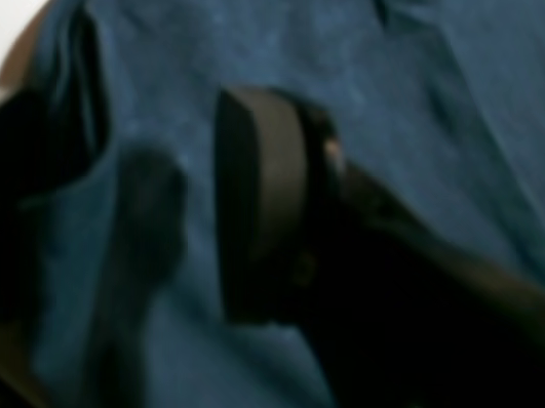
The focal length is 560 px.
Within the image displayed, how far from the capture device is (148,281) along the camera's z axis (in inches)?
5.08

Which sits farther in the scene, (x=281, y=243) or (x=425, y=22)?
(x=425, y=22)

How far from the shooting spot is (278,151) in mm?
86

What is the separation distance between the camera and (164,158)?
0.424 feet

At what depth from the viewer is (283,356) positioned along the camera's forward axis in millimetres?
151

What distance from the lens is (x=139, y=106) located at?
125 millimetres

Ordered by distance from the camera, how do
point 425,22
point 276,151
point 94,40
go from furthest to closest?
point 425,22 > point 94,40 > point 276,151

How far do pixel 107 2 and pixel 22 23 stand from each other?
2.1 centimetres

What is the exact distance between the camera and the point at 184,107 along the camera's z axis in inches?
5.18

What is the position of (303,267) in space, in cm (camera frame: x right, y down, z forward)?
(0.4, 1.0, 9.2)

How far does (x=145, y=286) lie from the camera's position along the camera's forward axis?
12.9 centimetres

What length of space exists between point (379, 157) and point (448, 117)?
0.029 metres

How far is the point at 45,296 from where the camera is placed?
0.364ft

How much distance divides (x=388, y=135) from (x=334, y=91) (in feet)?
0.075

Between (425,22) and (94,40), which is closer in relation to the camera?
(94,40)

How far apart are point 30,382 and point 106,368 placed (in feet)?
0.056

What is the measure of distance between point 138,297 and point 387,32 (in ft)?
0.346

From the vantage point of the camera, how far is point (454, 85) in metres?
0.184

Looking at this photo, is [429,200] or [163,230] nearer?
[163,230]

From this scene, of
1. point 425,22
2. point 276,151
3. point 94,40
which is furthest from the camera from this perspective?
point 425,22

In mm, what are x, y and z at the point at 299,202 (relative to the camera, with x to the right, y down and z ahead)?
(3, 0, 87)

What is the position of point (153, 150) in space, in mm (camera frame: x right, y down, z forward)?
(-28, -12, 128)

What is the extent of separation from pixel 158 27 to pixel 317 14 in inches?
1.96
